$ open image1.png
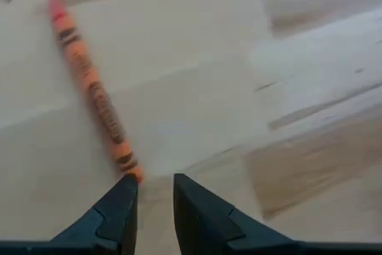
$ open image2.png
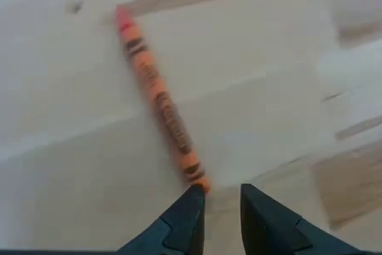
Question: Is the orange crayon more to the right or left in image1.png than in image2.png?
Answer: left

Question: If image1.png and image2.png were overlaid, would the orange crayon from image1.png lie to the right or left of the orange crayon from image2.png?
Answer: left

